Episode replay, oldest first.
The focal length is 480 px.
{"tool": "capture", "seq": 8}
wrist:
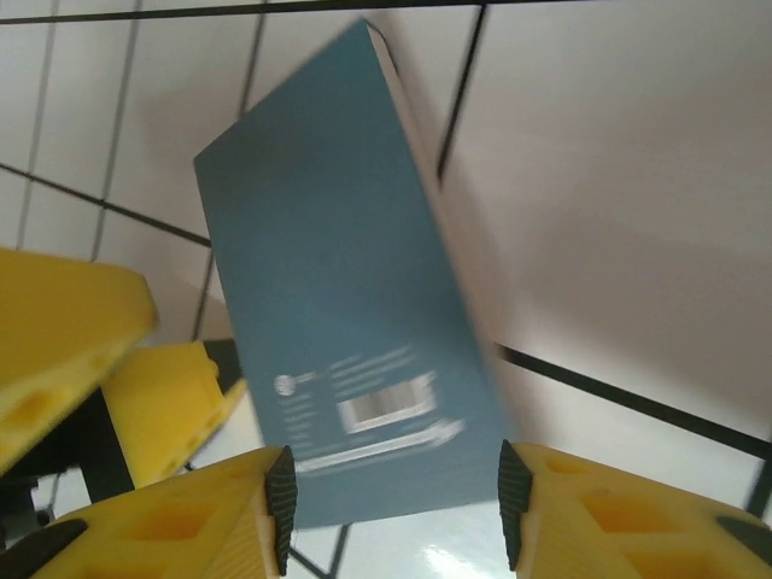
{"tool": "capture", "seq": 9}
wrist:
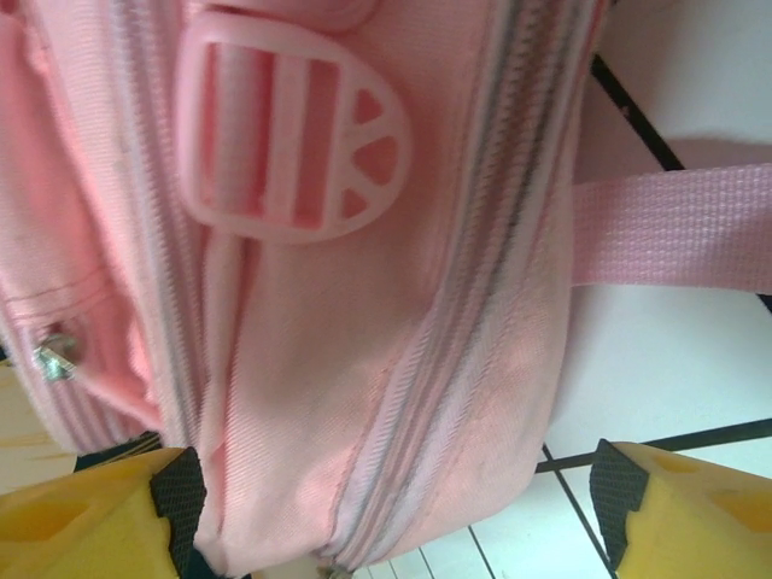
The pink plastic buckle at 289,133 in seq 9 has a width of 4 centimeters.
